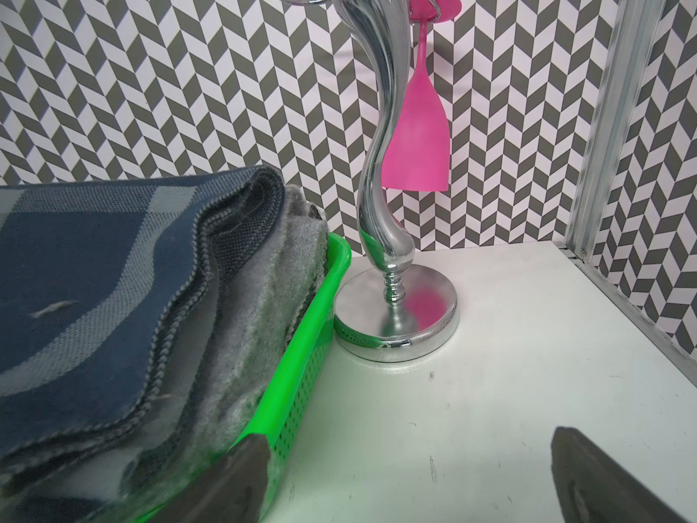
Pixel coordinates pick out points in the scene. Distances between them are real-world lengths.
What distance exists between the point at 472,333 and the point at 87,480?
0.30 m

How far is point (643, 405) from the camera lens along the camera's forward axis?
0.700 feet

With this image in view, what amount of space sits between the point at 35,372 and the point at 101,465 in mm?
58

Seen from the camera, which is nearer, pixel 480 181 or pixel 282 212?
pixel 282 212

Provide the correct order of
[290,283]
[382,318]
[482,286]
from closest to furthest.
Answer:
[290,283] → [382,318] → [482,286]

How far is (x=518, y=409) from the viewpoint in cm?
22.8

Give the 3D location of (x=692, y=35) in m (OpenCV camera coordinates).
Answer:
(0.348, -0.214, 0.265)

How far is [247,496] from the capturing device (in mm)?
83

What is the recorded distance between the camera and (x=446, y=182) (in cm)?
32.5

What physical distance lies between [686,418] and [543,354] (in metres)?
0.10

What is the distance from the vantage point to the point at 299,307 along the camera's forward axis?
0.21 meters

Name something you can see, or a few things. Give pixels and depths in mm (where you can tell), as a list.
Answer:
- chrome stand (396, 311): 317 mm
- pink glass (417, 135)

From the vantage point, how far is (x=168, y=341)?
0.420 ft

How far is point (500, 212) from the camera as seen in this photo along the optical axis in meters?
0.44

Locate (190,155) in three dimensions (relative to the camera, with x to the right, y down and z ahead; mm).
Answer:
(-218, -138, 437)

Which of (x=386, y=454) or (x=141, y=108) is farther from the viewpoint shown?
(x=141, y=108)

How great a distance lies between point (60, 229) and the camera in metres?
0.21

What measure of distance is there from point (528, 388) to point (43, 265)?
365 millimetres
